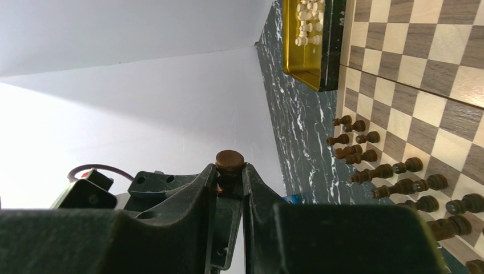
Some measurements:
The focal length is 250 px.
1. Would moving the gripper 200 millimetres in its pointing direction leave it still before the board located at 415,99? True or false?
false
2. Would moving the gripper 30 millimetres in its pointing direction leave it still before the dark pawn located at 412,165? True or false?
true
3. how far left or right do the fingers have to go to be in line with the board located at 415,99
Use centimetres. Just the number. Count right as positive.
18.4
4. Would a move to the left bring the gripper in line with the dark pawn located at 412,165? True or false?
false
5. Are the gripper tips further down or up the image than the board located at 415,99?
down
